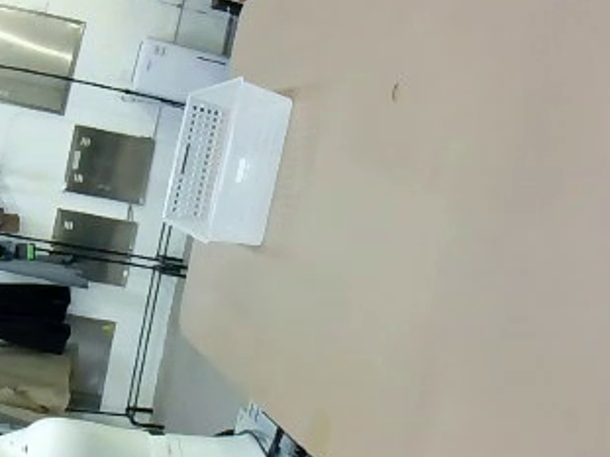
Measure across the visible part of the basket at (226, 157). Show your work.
Actual span: about 20.1 cm
Edges: (209, 243), (244, 82)
Span in the image = sqrt((244 - 209)^2 + (243 - 82)^2) = 165 px
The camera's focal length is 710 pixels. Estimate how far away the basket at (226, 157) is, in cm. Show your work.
Distance = focal length * actual span / span in the image = 710 * 20.1 / 165 = 86.5 cm
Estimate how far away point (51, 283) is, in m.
4.105
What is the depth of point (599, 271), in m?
0.375
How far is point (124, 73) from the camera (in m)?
4.018
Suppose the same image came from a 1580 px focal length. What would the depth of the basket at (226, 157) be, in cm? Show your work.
Distance = focal length * actual span / span in the image = 1580 * 20.1 / 165 = 192.5 cm
